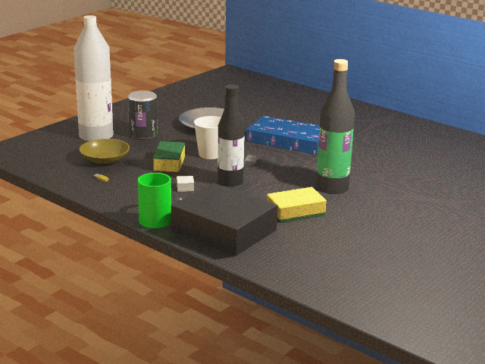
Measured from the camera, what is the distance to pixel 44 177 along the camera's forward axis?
2078 mm

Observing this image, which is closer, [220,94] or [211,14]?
[220,94]

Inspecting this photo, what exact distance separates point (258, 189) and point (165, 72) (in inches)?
140.36

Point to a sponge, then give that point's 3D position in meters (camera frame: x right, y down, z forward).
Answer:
(298, 204), at (0.118, 0.047, 1.896)

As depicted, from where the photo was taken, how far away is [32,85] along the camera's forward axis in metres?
5.235

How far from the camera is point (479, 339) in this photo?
152.4 cm

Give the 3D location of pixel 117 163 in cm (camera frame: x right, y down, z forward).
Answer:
(-30.3, -4.5, 216.0)

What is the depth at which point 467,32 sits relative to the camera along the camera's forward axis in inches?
91.13

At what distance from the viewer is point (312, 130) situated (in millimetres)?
2289

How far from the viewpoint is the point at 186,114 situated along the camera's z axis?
241.4 cm

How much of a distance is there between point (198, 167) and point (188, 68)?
11.503 feet

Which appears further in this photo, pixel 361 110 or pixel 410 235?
pixel 361 110

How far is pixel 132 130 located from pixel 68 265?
48.53 inches

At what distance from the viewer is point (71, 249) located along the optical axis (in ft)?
11.447

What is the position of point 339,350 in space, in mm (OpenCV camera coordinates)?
(315, 550, 2917)

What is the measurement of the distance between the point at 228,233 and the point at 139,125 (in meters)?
0.623

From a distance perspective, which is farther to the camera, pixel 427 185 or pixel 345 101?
pixel 427 185

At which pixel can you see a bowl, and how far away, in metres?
(104,150), 2.212 metres

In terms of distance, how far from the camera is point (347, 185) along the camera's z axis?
2.038 m
